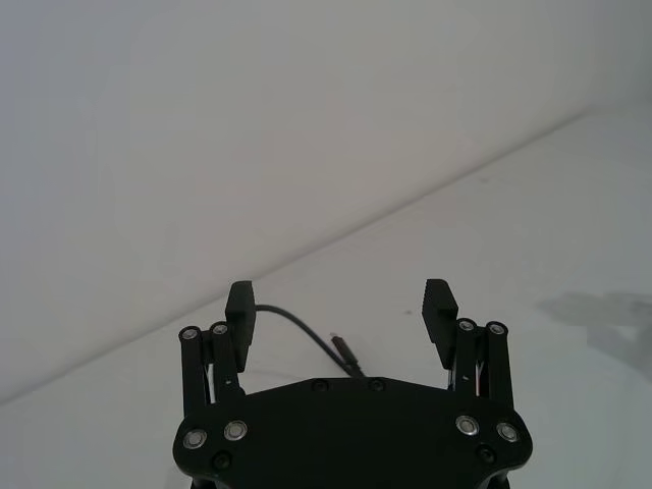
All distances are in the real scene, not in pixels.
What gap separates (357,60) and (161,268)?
12.16 inches

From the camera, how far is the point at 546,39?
56.9cm

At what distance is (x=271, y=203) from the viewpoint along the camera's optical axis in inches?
18.11

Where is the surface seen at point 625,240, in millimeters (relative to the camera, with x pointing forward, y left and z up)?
(387, -289, -3)

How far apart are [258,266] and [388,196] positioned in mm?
205

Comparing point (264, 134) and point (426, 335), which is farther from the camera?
point (264, 134)

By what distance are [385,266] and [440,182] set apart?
228 millimetres

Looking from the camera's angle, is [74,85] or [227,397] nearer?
[227,397]

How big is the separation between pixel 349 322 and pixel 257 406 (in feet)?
0.860

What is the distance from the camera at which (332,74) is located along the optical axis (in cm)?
43.9

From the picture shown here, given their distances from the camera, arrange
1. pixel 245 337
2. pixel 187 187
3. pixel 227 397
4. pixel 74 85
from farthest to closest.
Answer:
pixel 187 187 → pixel 74 85 → pixel 245 337 → pixel 227 397

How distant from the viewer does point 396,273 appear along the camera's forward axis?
1.372 ft

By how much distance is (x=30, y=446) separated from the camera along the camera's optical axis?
0.305 metres

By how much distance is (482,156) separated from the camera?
0.619 metres

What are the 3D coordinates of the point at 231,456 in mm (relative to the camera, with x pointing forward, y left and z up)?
(98, 24, -54)

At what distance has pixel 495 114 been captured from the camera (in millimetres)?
589

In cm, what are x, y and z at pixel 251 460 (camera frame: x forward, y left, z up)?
(9.7, 1.9, -5.4)

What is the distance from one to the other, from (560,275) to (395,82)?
0.284 metres

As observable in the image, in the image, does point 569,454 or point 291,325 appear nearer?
point 569,454

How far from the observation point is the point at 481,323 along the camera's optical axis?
1.094 ft

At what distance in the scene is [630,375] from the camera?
26.7 centimetres

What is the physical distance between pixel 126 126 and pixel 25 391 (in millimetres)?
279

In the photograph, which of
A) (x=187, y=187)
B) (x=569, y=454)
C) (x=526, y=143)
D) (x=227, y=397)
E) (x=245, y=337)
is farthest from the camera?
(x=526, y=143)
